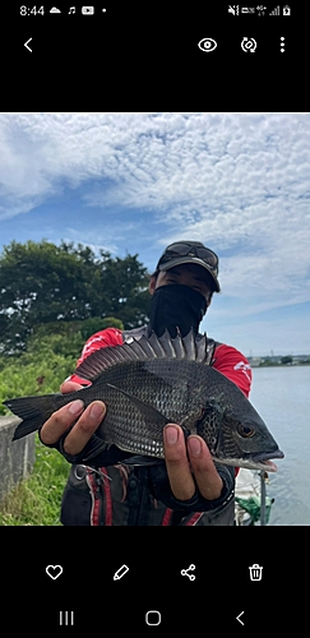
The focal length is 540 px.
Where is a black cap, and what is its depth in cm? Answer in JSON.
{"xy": [190, 258], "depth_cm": 167.8}
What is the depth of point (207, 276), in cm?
169.3
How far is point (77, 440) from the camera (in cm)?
123.7
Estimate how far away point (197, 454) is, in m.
1.166
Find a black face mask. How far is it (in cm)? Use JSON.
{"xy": [176, 309], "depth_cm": 158.1}
